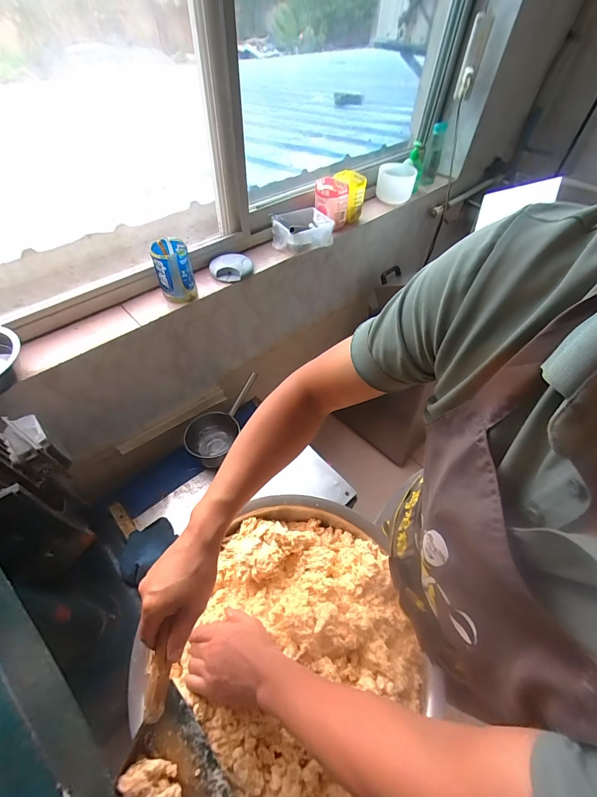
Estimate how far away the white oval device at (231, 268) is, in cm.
96.5
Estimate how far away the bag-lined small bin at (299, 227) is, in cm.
106.6
